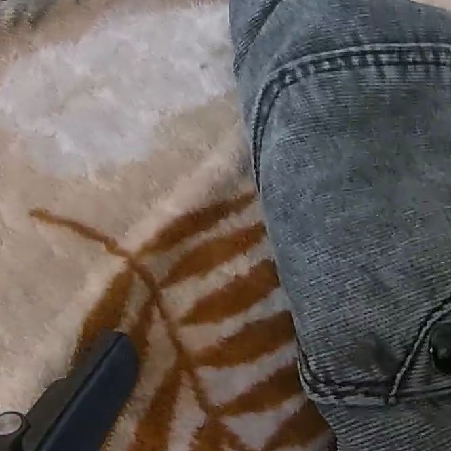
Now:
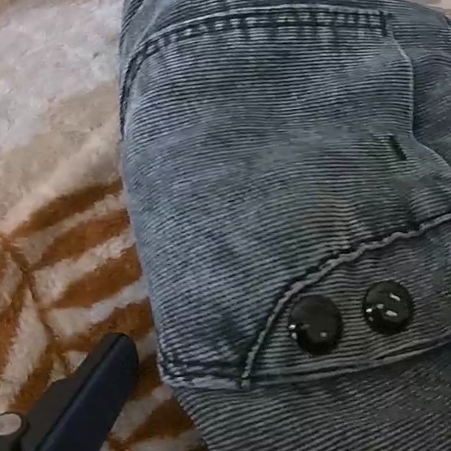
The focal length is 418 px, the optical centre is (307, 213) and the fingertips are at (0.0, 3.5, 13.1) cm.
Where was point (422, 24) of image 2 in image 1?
out of view
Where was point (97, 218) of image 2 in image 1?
[222, 235]
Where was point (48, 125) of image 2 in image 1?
[164, 140]
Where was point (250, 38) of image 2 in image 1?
[384, 75]
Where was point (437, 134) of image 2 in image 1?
out of view
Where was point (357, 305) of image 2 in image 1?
out of view
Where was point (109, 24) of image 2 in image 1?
[212, 35]
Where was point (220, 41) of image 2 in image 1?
[357, 77]
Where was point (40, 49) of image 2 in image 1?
[144, 58]
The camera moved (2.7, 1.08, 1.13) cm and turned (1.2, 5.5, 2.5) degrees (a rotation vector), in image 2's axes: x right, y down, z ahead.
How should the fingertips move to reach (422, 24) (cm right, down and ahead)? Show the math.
Match in image 1: out of view, so can't triangulate
Depth ≈ 14.2 cm
Right of the camera ≈ 4.3 cm
Down from the camera ≈ -7.2 cm
From the fingertips = (right, down, depth) - fingertips = (4.3, -7.2, 14.2) - (0.0, 3.5, 13.1) = (4.3, -10.7, 1.1) cm
Between the fingers? no
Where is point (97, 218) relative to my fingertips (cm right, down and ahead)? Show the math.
Match in image 1: (222, 235)
Lens distortion: too large to triangulate
Depth ≈ 12.3 cm
Right of the camera ≈ -6.8 cm
Down from the camera ≈ 0.1 cm
From the fingertips = (right, down, depth) - fingertips = (-6.8, 0.1, 12.3) - (0.0, 3.5, 13.1) = (-6.8, -3.4, -0.8) cm
Between the fingers? no
